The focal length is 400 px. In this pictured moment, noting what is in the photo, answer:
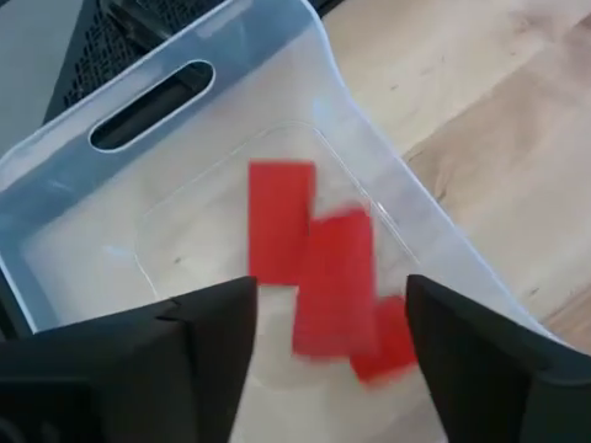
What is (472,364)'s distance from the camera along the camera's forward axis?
7.1 cm

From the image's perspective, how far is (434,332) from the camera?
0.282 feet

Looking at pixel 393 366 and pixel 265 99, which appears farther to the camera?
pixel 265 99

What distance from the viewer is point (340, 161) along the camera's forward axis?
0.707 ft

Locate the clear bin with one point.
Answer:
(69, 234)

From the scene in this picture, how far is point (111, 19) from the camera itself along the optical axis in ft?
0.76

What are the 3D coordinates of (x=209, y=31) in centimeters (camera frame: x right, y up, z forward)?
(-4.7, 10.3, 21.7)

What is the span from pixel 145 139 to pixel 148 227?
0.05 m

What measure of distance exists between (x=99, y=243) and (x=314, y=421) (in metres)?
0.15

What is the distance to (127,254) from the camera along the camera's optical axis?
0.22 metres

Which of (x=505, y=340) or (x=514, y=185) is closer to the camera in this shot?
(x=505, y=340)

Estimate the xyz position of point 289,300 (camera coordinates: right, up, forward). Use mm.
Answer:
(-3, -40, 203)

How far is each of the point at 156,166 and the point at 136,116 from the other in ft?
0.10

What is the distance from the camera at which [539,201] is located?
7.77 inches

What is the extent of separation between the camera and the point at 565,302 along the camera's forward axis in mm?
186

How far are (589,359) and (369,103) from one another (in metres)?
0.18

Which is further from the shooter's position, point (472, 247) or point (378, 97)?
point (378, 97)

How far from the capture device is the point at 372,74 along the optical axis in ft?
0.73
